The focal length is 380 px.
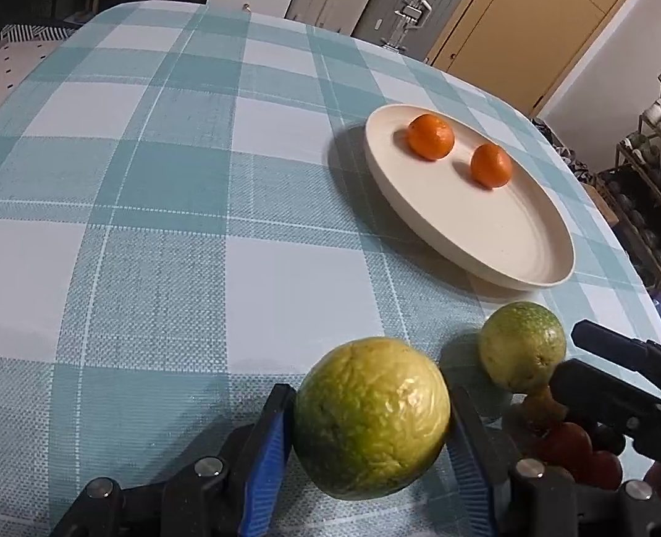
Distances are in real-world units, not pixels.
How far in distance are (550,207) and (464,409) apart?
1.010 ft

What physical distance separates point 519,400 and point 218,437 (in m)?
0.173

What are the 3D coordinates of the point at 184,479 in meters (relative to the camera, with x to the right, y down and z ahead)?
(-0.033, 0.045, 0.070)

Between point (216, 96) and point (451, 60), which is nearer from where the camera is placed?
point (216, 96)

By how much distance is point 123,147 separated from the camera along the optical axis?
0.216 metres

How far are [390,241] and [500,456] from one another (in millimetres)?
183

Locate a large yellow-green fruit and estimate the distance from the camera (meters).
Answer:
(372,416), 0.093 meters

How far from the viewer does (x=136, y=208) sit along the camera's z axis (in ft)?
0.627

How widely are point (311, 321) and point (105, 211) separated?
0.130m

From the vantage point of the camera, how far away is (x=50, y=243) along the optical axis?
0.519 ft

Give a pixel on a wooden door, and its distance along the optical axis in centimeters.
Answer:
(540, 2), 191.8 centimeters

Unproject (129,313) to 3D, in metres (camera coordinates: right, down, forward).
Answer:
(-0.092, 0.019, 0.155)

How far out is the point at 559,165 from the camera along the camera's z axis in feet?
1.689

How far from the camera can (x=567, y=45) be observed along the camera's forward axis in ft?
7.049

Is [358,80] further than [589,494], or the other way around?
[358,80]

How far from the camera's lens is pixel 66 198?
177mm

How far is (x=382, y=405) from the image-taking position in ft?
0.309

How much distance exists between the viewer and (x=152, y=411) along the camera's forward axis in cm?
13.4

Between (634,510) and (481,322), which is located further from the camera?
(481,322)

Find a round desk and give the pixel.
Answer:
(133,218)

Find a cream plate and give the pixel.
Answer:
(503, 230)
